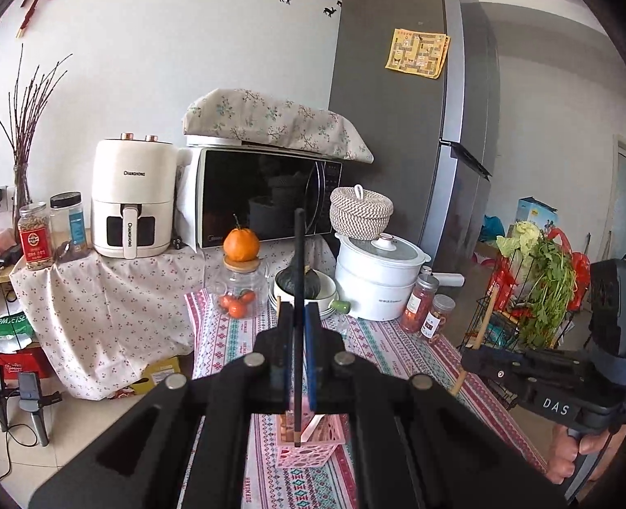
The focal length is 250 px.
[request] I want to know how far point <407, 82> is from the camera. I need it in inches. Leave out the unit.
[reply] 27.0
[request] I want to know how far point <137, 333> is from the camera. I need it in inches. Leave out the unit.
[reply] 21.3
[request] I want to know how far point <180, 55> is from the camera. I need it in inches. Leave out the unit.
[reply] 21.4
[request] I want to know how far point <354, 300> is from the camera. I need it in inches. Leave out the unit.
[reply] 23.7
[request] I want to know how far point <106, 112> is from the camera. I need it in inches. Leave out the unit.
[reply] 18.6
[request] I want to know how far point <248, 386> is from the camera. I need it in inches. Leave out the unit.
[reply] 2.7
